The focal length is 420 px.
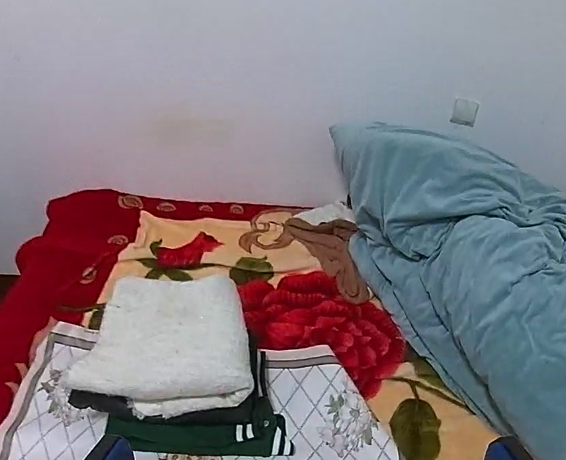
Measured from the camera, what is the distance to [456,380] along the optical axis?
0.869 m

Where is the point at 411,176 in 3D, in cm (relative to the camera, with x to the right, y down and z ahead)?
(36.0, -16.2, 116.0)

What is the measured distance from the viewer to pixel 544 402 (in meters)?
0.744

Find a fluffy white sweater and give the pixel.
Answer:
(168, 343)

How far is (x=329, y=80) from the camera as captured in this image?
119.1 cm

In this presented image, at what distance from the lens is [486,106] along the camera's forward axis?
1.201m

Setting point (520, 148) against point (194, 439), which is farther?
point (520, 148)

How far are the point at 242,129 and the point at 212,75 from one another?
0.667ft

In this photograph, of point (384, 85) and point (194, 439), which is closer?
point (194, 439)

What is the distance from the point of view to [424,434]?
2.778ft

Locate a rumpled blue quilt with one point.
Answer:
[517,305]

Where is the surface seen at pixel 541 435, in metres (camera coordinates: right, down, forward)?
(0.570, 0.428, 0.714)

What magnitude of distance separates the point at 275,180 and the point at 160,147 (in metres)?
0.395

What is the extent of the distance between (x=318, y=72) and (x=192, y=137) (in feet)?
1.438

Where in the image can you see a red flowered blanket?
[332, 326]

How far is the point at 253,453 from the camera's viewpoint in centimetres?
82.8

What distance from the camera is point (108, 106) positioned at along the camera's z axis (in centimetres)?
122.4

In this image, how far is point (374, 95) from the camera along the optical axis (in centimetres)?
121.2

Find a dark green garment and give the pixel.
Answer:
[202,439]

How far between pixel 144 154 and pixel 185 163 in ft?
0.470
